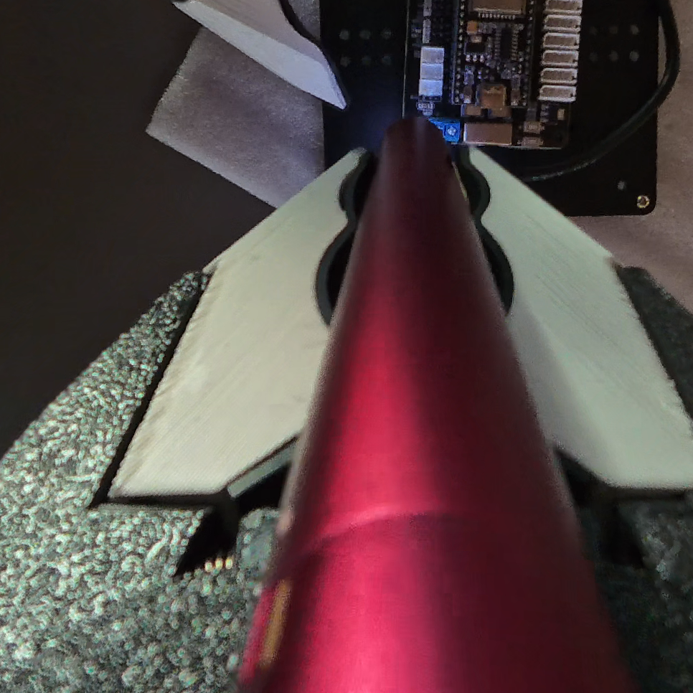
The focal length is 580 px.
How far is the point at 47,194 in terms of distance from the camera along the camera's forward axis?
250 millimetres

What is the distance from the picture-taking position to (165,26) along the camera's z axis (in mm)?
221

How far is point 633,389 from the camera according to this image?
73 millimetres

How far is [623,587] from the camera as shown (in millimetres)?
54

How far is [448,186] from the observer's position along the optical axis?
3.86 inches

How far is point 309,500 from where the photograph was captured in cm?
5.1

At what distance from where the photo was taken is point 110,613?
62 mm

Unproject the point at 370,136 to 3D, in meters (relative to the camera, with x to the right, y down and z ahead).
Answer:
(0.010, -0.083, 0.214)

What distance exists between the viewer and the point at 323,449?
0.177 feet

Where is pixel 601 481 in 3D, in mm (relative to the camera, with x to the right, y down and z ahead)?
(29, 14, 66)

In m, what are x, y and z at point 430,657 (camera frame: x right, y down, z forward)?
(0.006, 0.019, 0.042)

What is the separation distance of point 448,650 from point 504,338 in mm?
33

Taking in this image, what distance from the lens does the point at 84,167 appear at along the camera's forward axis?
0.244 m
